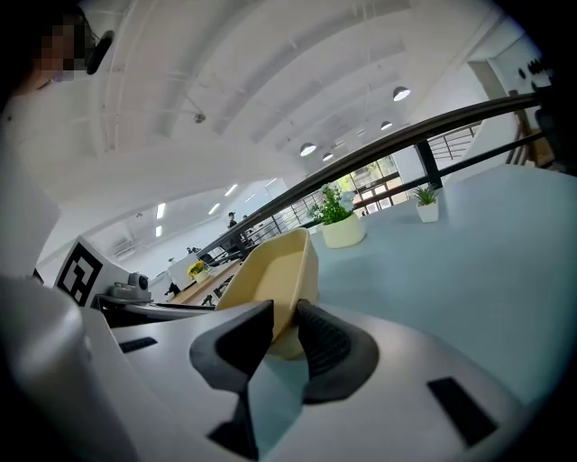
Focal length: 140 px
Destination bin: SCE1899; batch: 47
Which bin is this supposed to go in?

Bin SCE1899.

Depth ordering question: the spot at pixel (212, 149) in front of the container at (270, 271) relative to the camera? Answer yes or no.

No.

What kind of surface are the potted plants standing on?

A smooth, light blue tabletop.

Need to know the nearer one: the spot at pixel (376, 284) or the spot at pixel (384, 236).

The spot at pixel (376, 284).

What distance is there between the container at (270, 271) and the spot at pixel (368, 140) in metres?

6.67 m.

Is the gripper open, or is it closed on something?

It's closed on the edge of a pale yellow container.

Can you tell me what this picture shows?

A gripper with black fingertips holds a pale yellow, tray-like container over a light blue table with potted plants, in a bright indoor space with a white ceiling.

